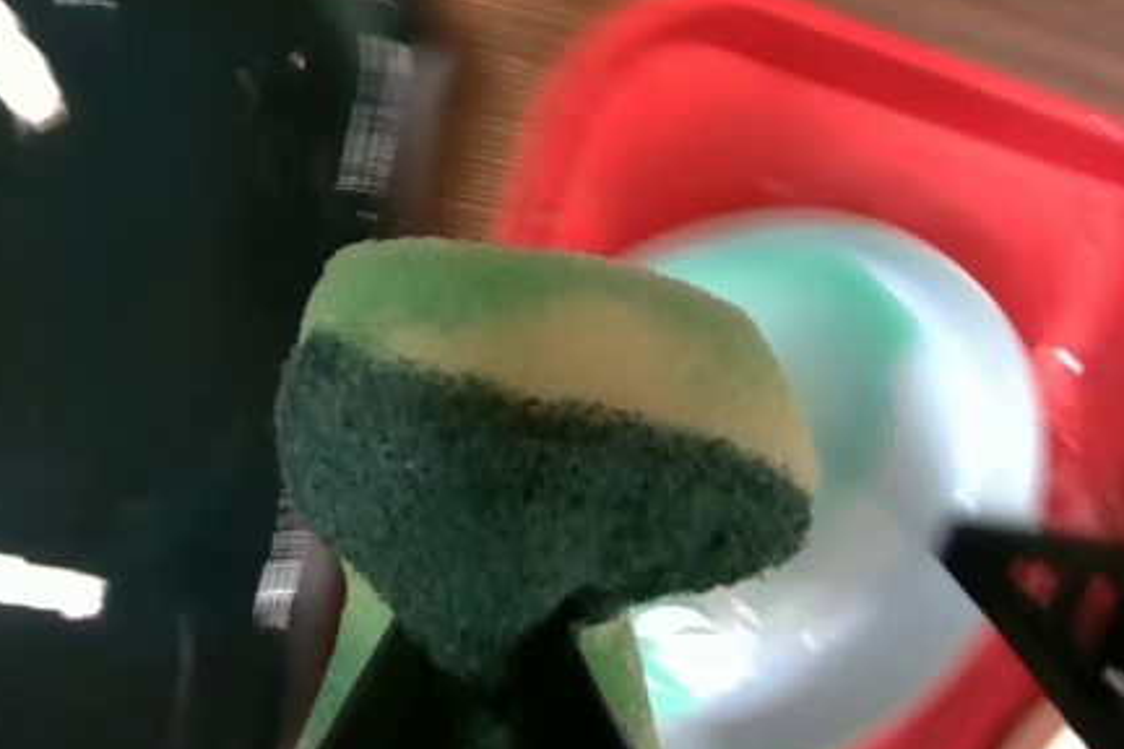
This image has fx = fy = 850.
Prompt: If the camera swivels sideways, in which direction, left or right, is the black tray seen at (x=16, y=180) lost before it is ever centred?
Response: right

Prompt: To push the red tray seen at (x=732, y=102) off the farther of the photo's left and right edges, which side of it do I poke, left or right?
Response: right

